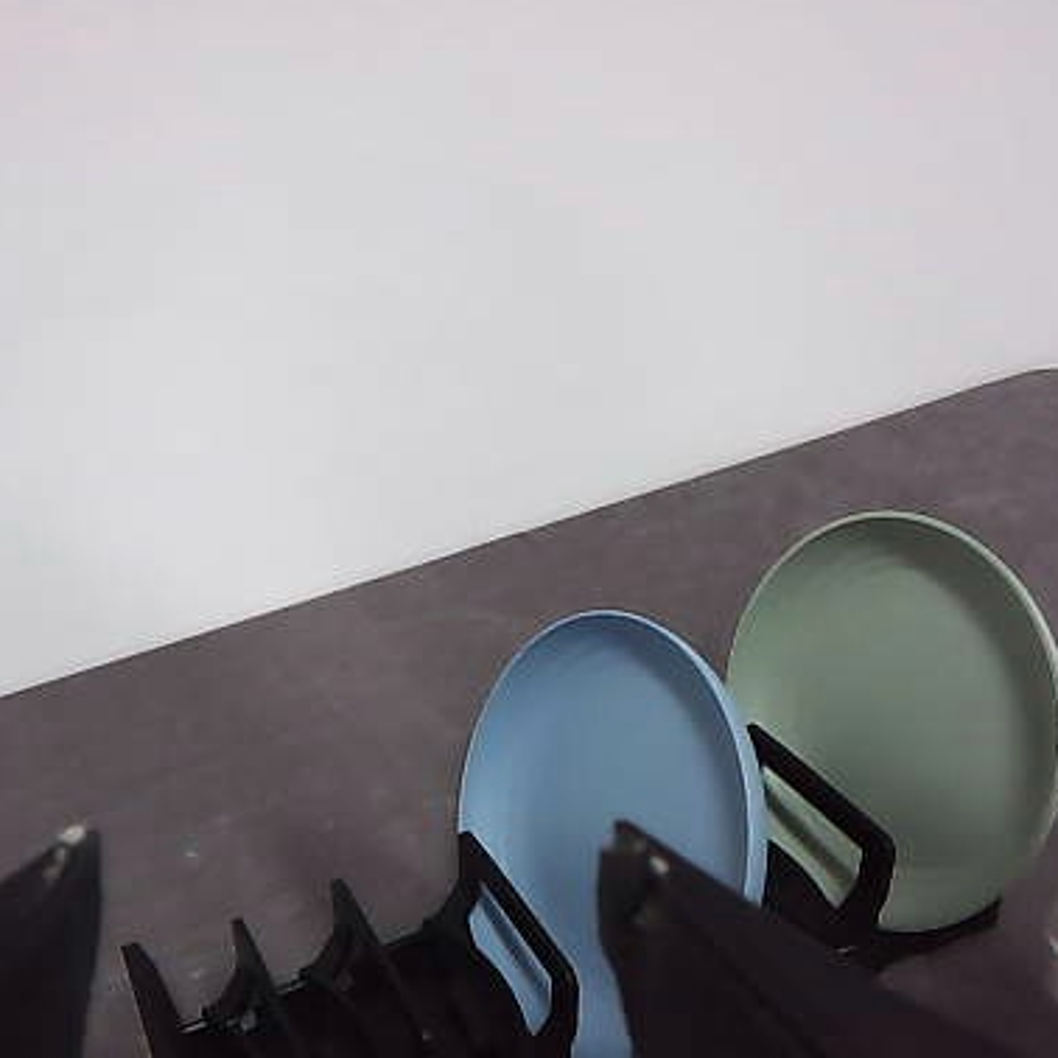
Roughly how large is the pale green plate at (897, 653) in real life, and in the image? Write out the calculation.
True span ≈ 18.4 cm
Edge pixels: (811, 535), (1025, 866)
Span in the image = √((1025 − 811)² + (866 − 535)²) = 394 px
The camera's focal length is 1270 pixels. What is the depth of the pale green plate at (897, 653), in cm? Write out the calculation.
Distance = focal length × true span ÷ span in the image = 1270 × 18.4 ÷ 394 = 59.3 cm
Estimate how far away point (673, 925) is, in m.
0.109
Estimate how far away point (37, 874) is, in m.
0.117
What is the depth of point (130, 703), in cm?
87.5
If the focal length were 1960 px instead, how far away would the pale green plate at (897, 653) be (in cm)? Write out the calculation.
Distance = focal length × true span ÷ span in the image = 1960 × 18.4 ÷ 394 = 91.5 cm
